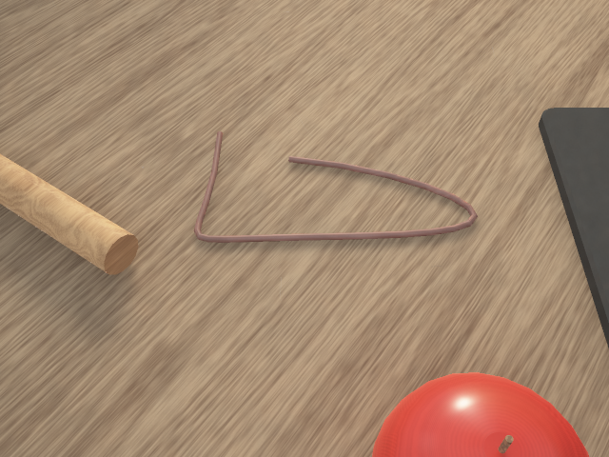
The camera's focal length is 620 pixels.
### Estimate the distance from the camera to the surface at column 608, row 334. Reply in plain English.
Maybe 31.1 cm.

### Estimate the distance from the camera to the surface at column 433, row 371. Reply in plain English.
Maybe 30.7 cm.

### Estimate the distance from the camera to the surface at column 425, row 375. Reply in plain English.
Maybe 30.6 cm.

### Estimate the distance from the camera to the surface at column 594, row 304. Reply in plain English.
Maybe 32.9 cm.

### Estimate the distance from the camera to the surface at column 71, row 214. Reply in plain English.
Maybe 34.0 cm.

